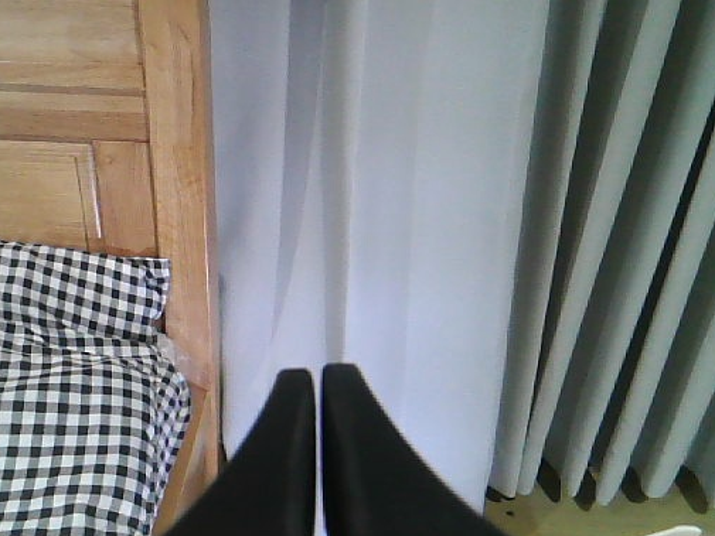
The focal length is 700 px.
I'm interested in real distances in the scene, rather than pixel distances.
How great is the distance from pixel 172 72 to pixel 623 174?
25.25 inches

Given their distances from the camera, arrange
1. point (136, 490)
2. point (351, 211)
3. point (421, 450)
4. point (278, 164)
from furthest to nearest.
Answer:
point (421, 450) > point (278, 164) > point (351, 211) > point (136, 490)

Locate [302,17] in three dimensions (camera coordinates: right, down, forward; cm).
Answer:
(-6.7, -30.7, 84.9)

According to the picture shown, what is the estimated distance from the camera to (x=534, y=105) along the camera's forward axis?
0.87m

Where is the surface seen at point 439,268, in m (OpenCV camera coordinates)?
(0.110, 0.000, 0.957)

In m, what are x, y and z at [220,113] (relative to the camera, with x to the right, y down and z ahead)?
(-0.175, -0.197, 0.881)

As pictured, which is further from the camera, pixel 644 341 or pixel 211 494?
pixel 644 341

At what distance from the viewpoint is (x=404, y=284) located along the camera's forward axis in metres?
0.96

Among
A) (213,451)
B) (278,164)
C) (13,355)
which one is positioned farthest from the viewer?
(213,451)

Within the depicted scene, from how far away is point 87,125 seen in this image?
76.0cm

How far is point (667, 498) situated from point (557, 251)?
0.62 m

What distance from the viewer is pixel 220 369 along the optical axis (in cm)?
99.0

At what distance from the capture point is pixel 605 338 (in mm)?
1167

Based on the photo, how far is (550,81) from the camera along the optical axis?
94.6cm

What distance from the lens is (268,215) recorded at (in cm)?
94.3

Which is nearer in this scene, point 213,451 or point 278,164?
point 278,164

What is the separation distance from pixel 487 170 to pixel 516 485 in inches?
25.63

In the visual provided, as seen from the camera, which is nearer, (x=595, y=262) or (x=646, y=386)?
(x=595, y=262)

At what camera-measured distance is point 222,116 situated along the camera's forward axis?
0.88m

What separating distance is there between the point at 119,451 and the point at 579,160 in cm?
73.0

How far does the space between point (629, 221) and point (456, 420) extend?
39.6cm

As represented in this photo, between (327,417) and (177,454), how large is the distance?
0.76m

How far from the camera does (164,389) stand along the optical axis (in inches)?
31.46
